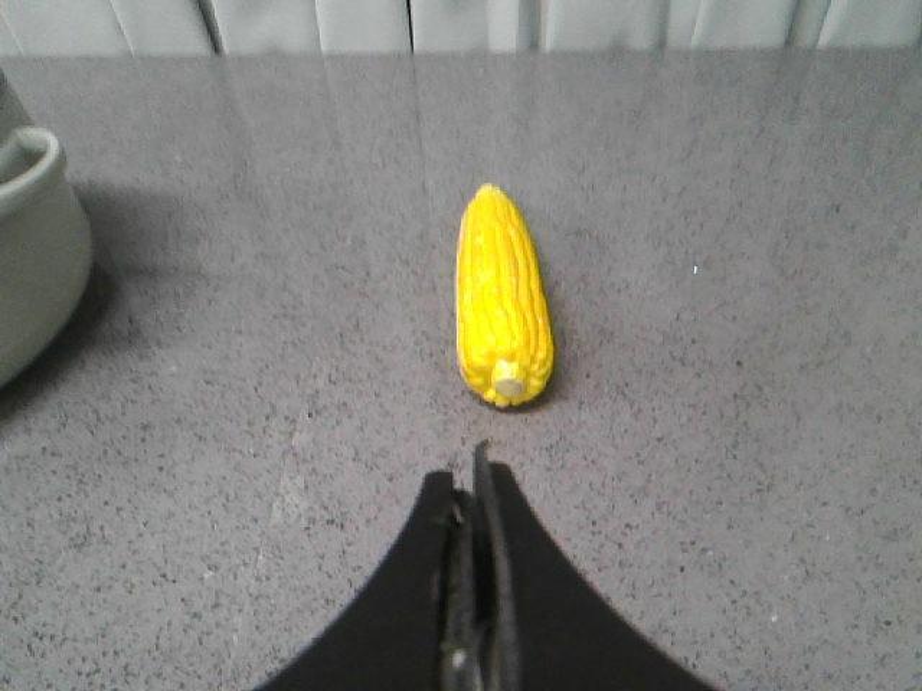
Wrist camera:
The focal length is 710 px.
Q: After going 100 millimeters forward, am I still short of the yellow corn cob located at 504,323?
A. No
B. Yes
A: B. Yes
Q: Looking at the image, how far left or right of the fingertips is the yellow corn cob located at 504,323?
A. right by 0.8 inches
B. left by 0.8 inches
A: A. right by 0.8 inches
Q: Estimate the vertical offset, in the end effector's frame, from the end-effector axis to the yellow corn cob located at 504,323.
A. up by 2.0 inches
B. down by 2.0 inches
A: B. down by 2.0 inches
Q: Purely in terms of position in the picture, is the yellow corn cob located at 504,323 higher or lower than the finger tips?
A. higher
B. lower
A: A. higher
